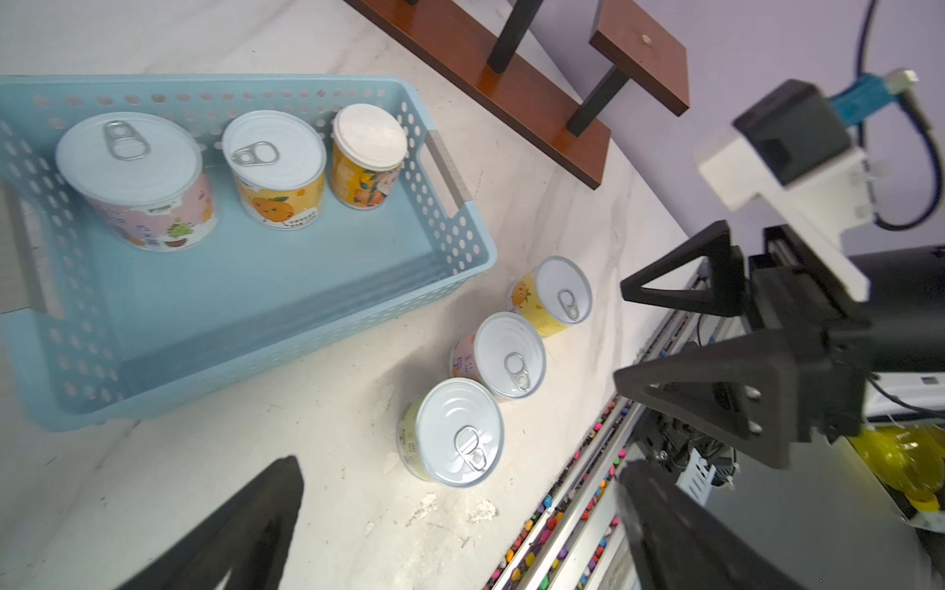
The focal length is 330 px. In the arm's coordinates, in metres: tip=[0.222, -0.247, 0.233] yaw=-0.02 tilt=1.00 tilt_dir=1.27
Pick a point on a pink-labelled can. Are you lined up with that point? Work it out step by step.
Pink-labelled can: pixel (496, 355)
Going straight down, the gripper lands at: (359, 473)
Error right in the picture ≈ 0.098 m
Error up in the picture ≈ 0.089 m
Picture right, in the arm's axes = (cos(yaw), sin(yaw)) = (cos(-0.02), sin(-0.02)) = (1.000, -0.020)
Picture up, in the arm's axes = (-sin(yaw), cos(yaw)) = (0.020, 1.000)
Move = error right × picture right + error up × picture up = 0.098 × (1.000, -0.020) + 0.089 × (0.020, 1.000) = (0.100, 0.087) m
New position = tip + move = (0.222, -0.247) + (0.100, 0.087) = (0.322, -0.160) m
Length of the move = √(0.100² + 0.087²) = 0.133 m
Lined up (within 0.02 m)? 0.133 ≥ 0.02, so no
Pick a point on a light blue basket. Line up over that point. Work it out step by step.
Light blue basket: pixel (139, 328)
Going straight down, the gripper lands at: (359, 473)
Error right in the picture ≈ -0.173 m
Error up in the picture ≈ 0.091 m
Picture right, in the arm's axes = (cos(yaw), sin(yaw)) = (cos(-0.02), sin(-0.02)) = (1.000, -0.020)
Picture up, in the arm's axes = (-sin(yaw), cos(yaw)) = (0.020, 1.000)
Move = error right × picture right + error up × picture up = -0.173 × (1.000, -0.020) + 0.091 × (0.020, 1.000) = (-0.171, 0.094) m
New position = tip + move = (0.222, -0.247) + (-0.171, 0.094) = (0.051, -0.153) m
Length of the move = √((-0.171)² + 0.094²) = 0.195 m
Lined up before moving (within 0.02 m)? 0.195 ≥ 0.02, so no
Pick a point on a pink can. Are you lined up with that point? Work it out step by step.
Pink can: pixel (129, 161)
Going straight down, the gripper lands at: (359, 473)
Error right in the picture ≈ -0.190 m
Error up in the picture ≈ 0.181 m
Picture right, in the arm's axes = (cos(yaw), sin(yaw)) = (cos(-0.02), sin(-0.02)) = (1.000, -0.020)
Picture up, in the arm's axes = (-sin(yaw), cos(yaw)) = (0.020, 1.000)
Move = error right × picture right + error up × picture up = -0.190 × (1.000, -0.020) + 0.181 × (0.020, 1.000) = (-0.186, 0.185) m
New position = tip + move = (0.222, -0.247) + (-0.186, 0.185) = (0.036, -0.062) m
Length of the move = √((-0.186)² + 0.185²) = 0.262 m
Lined up (within 0.02 m)? 0.262 ≥ 0.02, so no
